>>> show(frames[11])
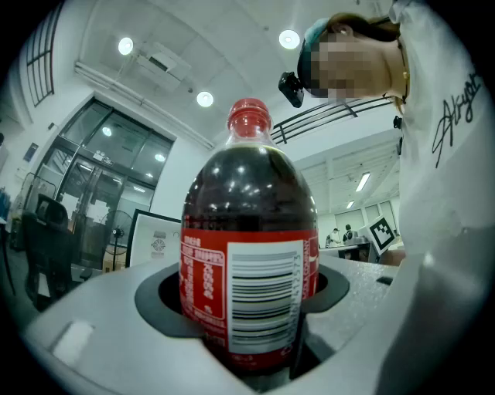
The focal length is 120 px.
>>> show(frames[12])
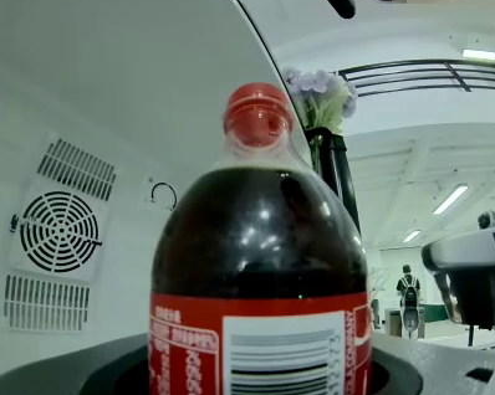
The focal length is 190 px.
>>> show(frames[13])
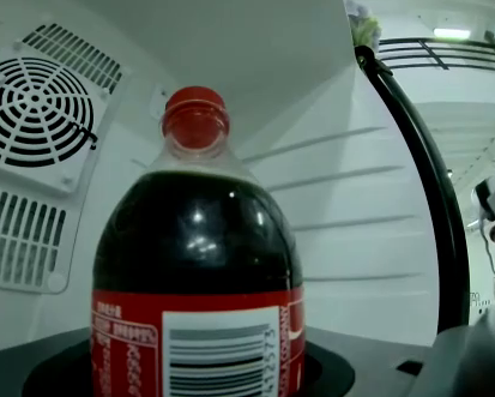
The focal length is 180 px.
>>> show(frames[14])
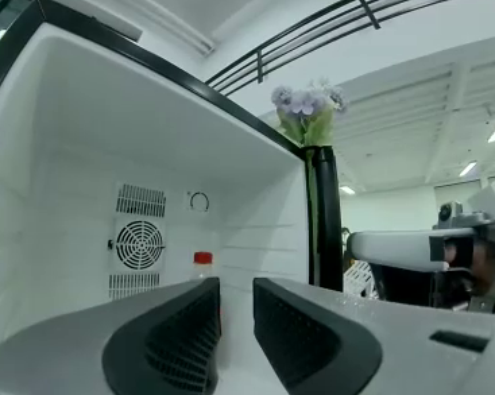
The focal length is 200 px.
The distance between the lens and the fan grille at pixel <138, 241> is 0.31 metres.
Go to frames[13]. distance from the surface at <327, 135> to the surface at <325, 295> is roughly 0.14 metres
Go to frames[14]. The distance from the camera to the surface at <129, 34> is 2.74 metres.
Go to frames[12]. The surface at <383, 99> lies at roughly 1.84 metres from the camera.
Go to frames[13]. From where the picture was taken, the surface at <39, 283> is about 0.05 metres away.
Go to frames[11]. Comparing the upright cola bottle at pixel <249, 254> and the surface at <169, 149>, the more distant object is the surface at <169, 149>.
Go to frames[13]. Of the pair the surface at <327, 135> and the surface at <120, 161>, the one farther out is the surface at <327, 135>.
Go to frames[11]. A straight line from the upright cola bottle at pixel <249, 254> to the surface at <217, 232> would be 0.02 metres long.
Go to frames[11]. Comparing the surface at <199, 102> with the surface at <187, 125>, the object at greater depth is the surface at <187, 125>.
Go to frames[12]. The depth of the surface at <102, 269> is 0.18 metres.
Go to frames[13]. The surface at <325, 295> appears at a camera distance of 0.13 metres.
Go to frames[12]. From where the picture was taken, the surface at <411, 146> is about 1.93 metres away.
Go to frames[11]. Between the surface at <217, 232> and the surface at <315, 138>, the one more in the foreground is the surface at <217, 232>.
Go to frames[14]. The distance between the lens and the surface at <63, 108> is 0.14 metres.
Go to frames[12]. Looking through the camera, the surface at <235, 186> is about 0.09 metres away.
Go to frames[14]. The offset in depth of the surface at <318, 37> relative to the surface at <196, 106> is 1.83 metres.
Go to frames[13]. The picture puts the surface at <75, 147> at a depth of 0.08 metres.
